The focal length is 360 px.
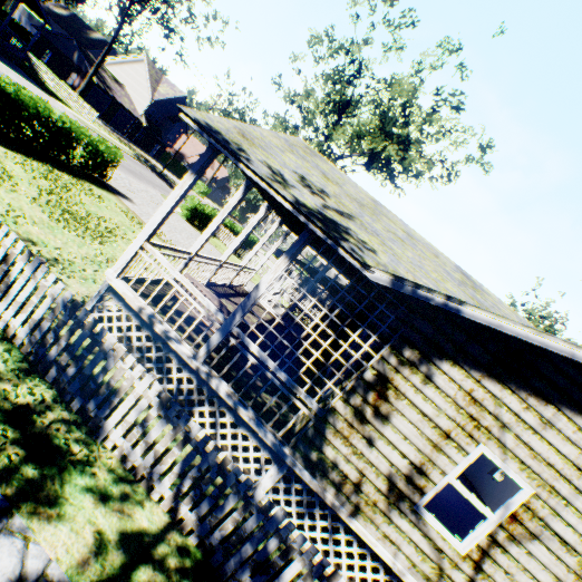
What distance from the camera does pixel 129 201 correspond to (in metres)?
19.2

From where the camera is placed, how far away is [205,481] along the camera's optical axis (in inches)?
187

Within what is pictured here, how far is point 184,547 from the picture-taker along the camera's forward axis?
15.4ft

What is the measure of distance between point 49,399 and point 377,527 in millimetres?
5770

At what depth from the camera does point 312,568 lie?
14.9ft

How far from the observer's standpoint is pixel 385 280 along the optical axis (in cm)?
584

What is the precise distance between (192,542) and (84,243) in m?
8.64

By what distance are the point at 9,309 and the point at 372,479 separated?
6587 mm

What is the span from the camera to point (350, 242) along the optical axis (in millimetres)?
6239

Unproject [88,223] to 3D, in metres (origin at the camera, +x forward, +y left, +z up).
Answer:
(11.68, 6.92, 2.31)

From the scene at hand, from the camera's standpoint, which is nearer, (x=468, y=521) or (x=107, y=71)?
(x=468, y=521)

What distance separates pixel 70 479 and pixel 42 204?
9103mm

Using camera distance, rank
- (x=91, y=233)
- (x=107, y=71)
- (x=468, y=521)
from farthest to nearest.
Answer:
(x=107, y=71)
(x=468, y=521)
(x=91, y=233)

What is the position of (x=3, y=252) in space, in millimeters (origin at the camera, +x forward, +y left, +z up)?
(5184, 4432, 595)

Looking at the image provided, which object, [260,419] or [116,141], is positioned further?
[116,141]

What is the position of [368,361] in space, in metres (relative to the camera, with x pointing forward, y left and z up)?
(6.86, -1.44, -1.33)

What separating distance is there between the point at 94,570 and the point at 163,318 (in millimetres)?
4535

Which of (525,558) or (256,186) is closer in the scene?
(525,558)

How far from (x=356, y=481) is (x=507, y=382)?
119 inches

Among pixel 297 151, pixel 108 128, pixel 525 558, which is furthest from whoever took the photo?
pixel 108 128

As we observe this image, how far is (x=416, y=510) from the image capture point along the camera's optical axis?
6.26 metres

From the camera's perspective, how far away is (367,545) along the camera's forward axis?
21.2 ft

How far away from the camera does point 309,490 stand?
27.5 feet
